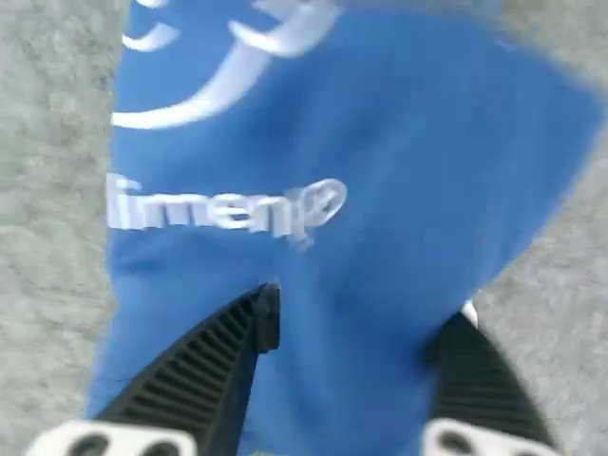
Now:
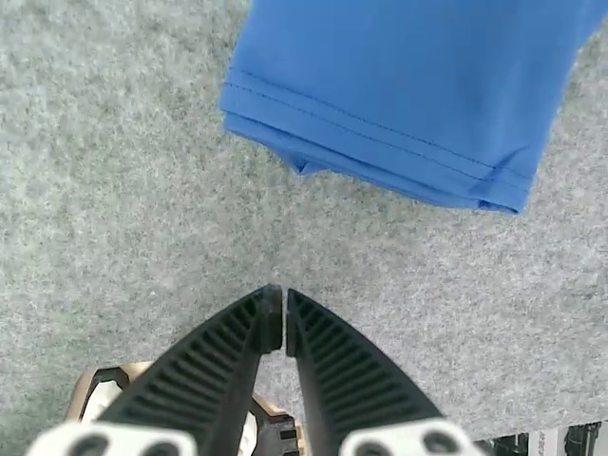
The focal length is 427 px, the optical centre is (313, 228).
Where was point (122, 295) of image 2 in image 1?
out of view
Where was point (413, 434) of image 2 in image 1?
on the gripper
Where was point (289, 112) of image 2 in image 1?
hidden
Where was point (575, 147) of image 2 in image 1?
[527, 343]
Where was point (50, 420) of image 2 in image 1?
out of view
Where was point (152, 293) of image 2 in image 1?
out of view
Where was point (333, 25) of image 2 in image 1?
hidden
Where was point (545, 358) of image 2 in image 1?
out of view
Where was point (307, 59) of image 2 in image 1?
hidden
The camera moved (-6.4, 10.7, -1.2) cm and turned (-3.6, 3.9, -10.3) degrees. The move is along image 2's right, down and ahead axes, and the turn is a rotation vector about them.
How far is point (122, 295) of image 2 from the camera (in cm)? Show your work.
In image 1: out of view, so can't triangulate
Estimated depth: about 24.2 cm
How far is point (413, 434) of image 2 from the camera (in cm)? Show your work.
In image 1: it moves with the camera, so can't triangulate
Estimated depth: about 7.5 cm
